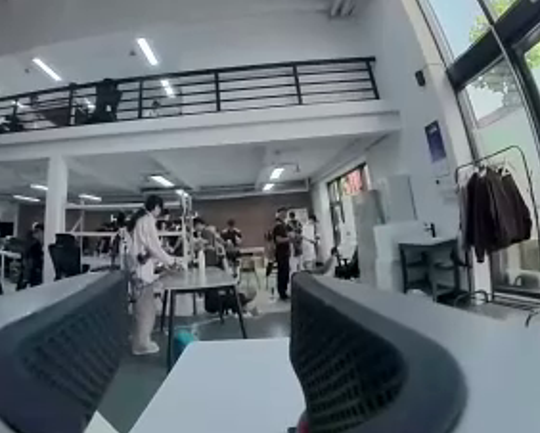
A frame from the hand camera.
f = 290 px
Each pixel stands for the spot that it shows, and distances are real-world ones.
**How distant is the spot at (x=165, y=123) from the spot at (x=383, y=152)? Roughly is fine.**
3.6 metres

**distance camera the spot at (x=165, y=123)
Roughly is fine.**
3.9 metres

**Tell me how far it is between the spot at (x=73, y=12) and the spot at (x=269, y=133). Roughly is fine.**
4.8 metres

**Give the depth of the spot at (x=269, y=133) relative to the camera. Roughly is fine.**
4.1 metres

**I'd like to know which is nearer the camera: the spot at (x=462, y=27) or the spot at (x=232, y=83).**
the spot at (x=462, y=27)

**How far does the spot at (x=2, y=29) lie from the point of view of this shot? Roughly is fine.**
3.7 metres

**Give me the depth of the spot at (x=383, y=152). Roughly is fine.**
4.9 metres

